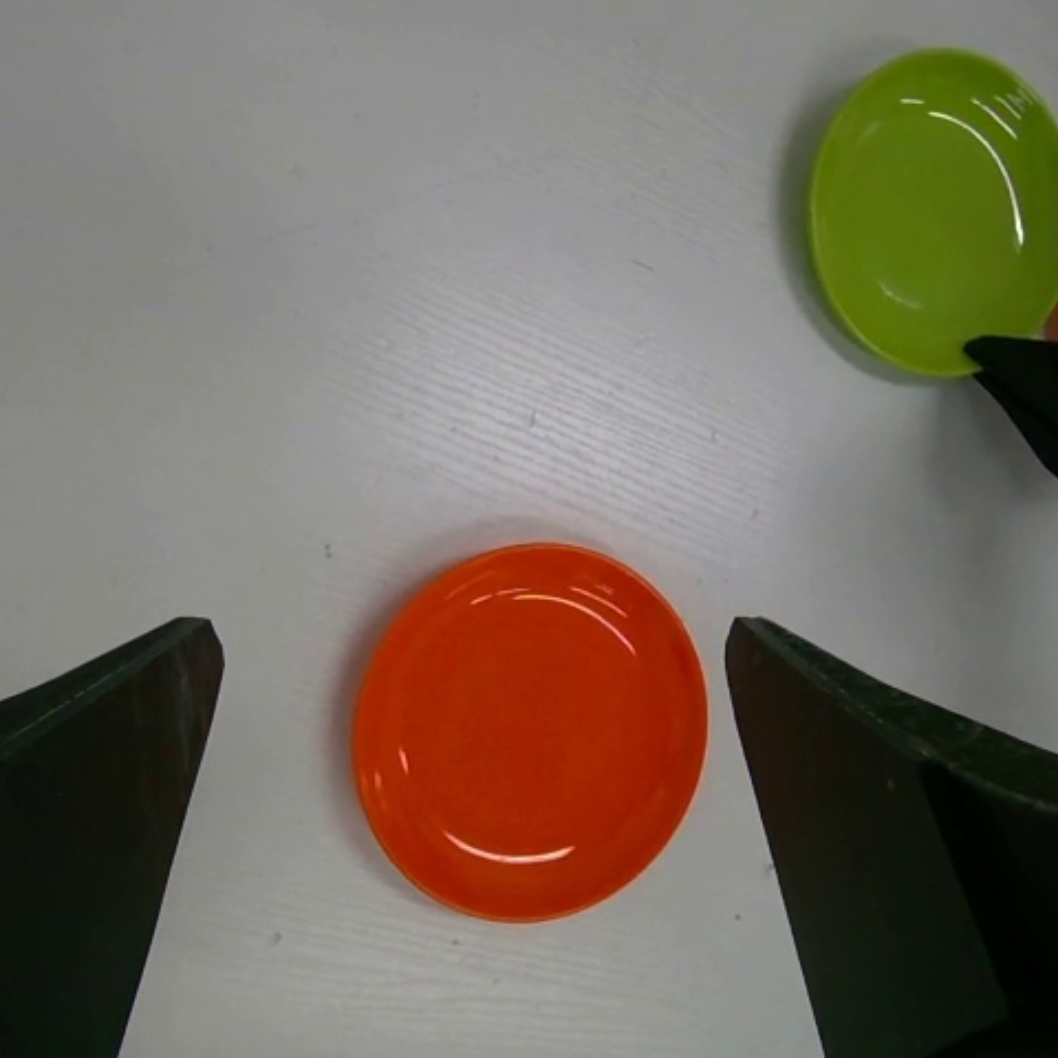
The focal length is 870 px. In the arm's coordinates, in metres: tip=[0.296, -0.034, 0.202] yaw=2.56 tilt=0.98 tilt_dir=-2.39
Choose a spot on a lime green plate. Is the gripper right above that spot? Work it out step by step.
Lime green plate: pixel (944, 203)
Spot straight below the gripper: (327, 609)
Error right in the picture ≈ 0.297 m
Error up in the picture ≈ 0.194 m
Picture right, in the arm's axes = (cos(yaw), sin(yaw)) = (cos(2.56), sin(2.56)) = (-0.836, 0.549)
Picture up, in the arm's axes = (-sin(yaw), cos(yaw)) = (-0.549, -0.836)
Move = error right · picture right + error up · picture up = 0.297 · (-0.836, 0.549) + 0.194 · (-0.549, -0.836) = (-0.355, 0.001) m
Goal = tip + move = (0.296, -0.034) + (-0.355, 0.001) = (-0.059, -0.033) m
Length of the move = √((-0.355)² + 0.001²) = 0.355 m
Lined up (within 0.02 m)? 0.355 ≥ 0.02, so no
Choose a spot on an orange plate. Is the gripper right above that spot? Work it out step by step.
Orange plate: pixel (532, 717)
Spot straight below the gripper: (327, 609)
Error right in the picture ≈ 0.081 m
Error up in the picture ≈ -0.045 m
Picture right, in the arm's axes = (cos(yaw), sin(yaw)) = (cos(2.56), sin(2.56)) = (-0.836, 0.549)
Picture up, in the arm's axes = (-sin(yaw), cos(yaw)) = (-0.549, -0.836)
Move = error right · picture right + error up · picture up = 0.081 · (-0.836, 0.549) + (-0.045) · (-0.549, -0.836) = (-0.043, 0.082) m
Goal = tip + move = (0.296, -0.034) + (-0.043, 0.082) = (0.253, 0.048) m
Length of the move = √((-0.043)² + 0.082²) = 0.093 m
Lined up (within 0.02 m)? 0.093 ≥ 0.02, so no
